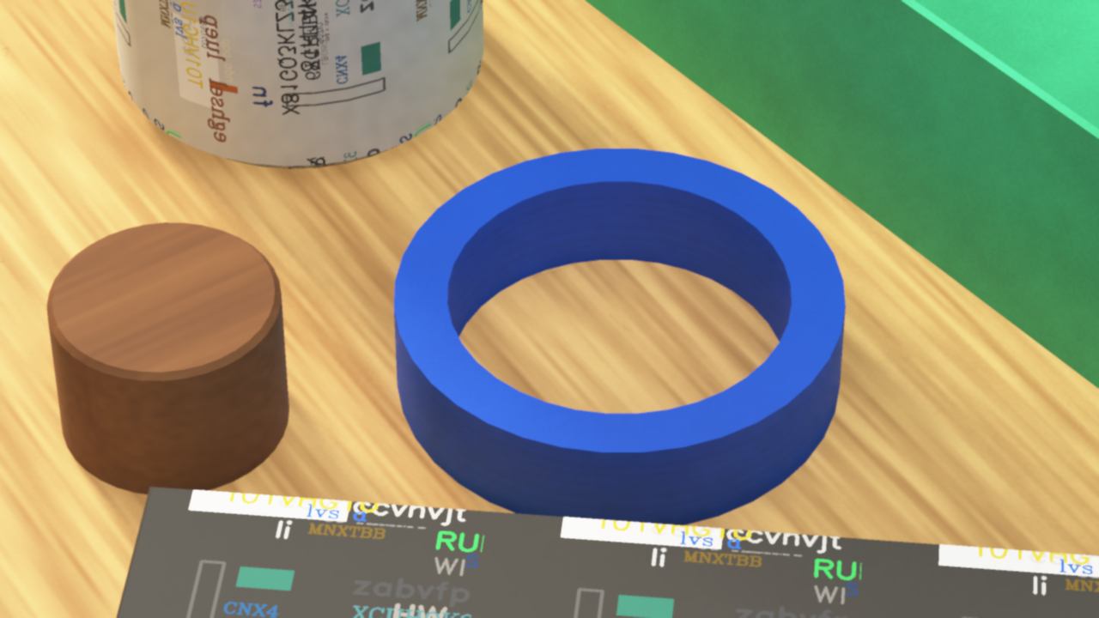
From the viewpoint of this photo, the cylinder at (169, 357) is 773 millimeters away.
From the viewpoint of this photo, point (762, 97) is 877 millimeters away.
From the viewpoint of this photo, point (310, 244) is 856 millimeters away.
From the viewpoint of this photo, point (474, 116) is 890 millimeters away.
From the viewpoint of this photo, point (1025, 531) is 787 millimeters away.
From the viewpoint of this photo, point (271, 514) is 734 millimeters away.
The camera sees point (449, 314) at a depth of 802 millimeters.
